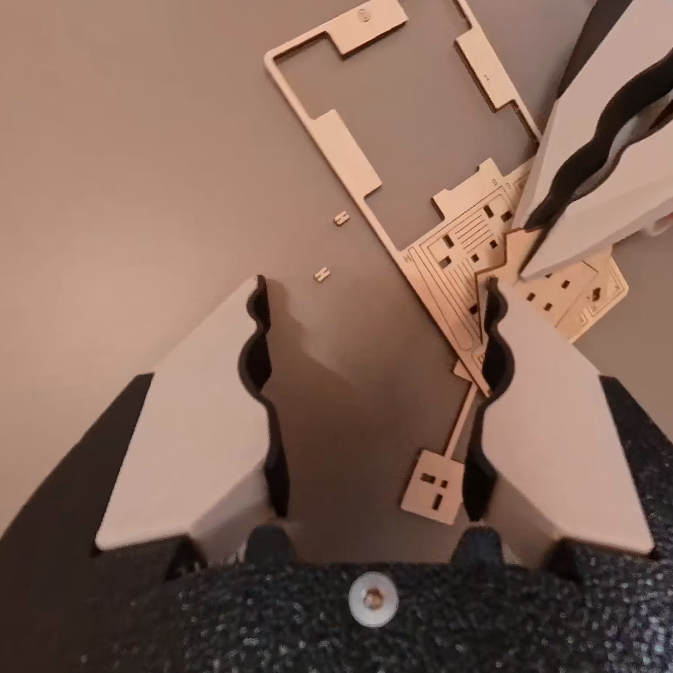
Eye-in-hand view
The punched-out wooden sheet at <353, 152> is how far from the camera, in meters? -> 0.159
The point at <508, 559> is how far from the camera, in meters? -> 0.069
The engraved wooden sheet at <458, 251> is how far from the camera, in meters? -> 0.165
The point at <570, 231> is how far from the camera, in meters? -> 0.127
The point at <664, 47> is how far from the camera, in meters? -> 0.118
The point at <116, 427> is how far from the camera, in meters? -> 0.083
